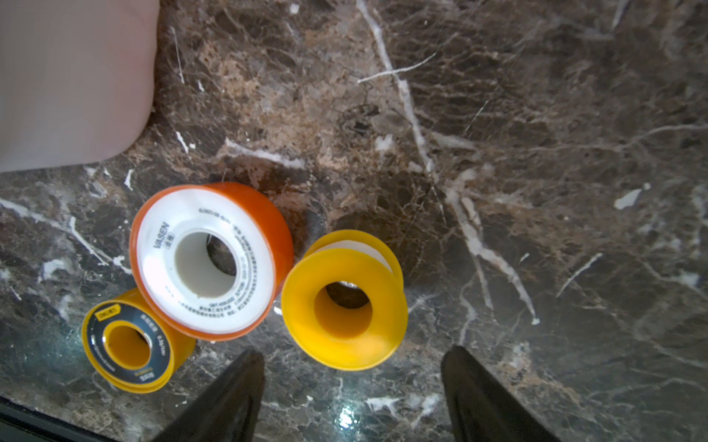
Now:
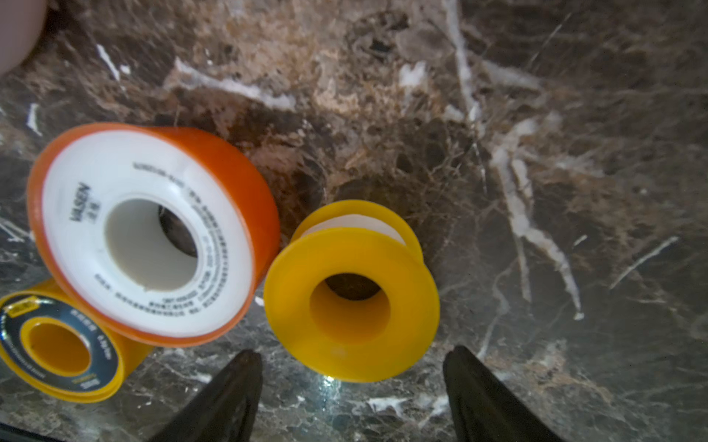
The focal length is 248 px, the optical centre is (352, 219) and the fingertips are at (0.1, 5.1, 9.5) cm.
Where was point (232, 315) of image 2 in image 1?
[258, 316]
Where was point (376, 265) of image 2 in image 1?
[362, 276]
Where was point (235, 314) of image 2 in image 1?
[259, 315]
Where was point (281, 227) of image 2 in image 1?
[294, 251]
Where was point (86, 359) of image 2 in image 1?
[147, 355]
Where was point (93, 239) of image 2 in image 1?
[167, 261]
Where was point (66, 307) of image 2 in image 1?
[138, 312]
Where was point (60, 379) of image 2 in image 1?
[125, 372]
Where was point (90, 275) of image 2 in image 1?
[162, 286]
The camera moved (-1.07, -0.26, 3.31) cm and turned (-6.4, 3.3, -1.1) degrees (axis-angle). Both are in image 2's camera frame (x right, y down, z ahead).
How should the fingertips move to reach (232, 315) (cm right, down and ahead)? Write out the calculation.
Same point in image 1: (258, 316)
Lens distortion: small
With the camera's turn undone = (258, 316) rotated by (6.4, -3.3, 1.1) degrees = (243, 285)
Shift in y = 285 - 315 = -30 px
Pixels from centre = 285 - 219 = 66 px
Depth = (focal length * move down - pixels from centre * move ahead) / shift = (248 * (-0.26) - 66 * 3.31) / (-30) = (-64.48 - 218.46) / (-30) = -282.94 / (-30) = 9.4 cm
Right of the camera: about -4.6 cm
Down from the camera: about 3.4 cm
Offset = (right, down, depth) - fingertips = (-4.6, 3.4, 9.4) - (0.1, 5.1, 9.5) = (-4.7, -1.7, -0.1) cm
Between the fingers? maybe
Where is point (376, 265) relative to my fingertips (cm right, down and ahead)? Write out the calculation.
Same point in image 1: (362, 276)
Lens distortion: small
With the camera's turn undone = (362, 276) rotated by (6.4, -3.3, 1.1) degrees = (347, 247)
Shift in x = 347 - 376 = -29 px
Pixels from centre = 347 - 352 = -5 px
Depth = (focal length * move right - pixels from centre * move ahead) / shift = (248 * (-1.07) - (-5) * 3.31) / (-29) = (-265.36 - (-16.55)) / (-29) = -248.81 / (-29) = 8.6 cm
Right of the camera = (x - centre x) * depth / focal length = (376 - 352) * 8.6 / 248 = 0.8 cm
Down from the camera = (y - centre y) * depth / focal length = (265 - 219) * 8.6 / 248 = 1.6 cm
Offset = (right, down, depth) - fingertips = (0.8, 1.6, 8.6) - (0.1, 5.1, 9.5) = (0.7, -3.5, -0.9) cm
Between the fingers? no
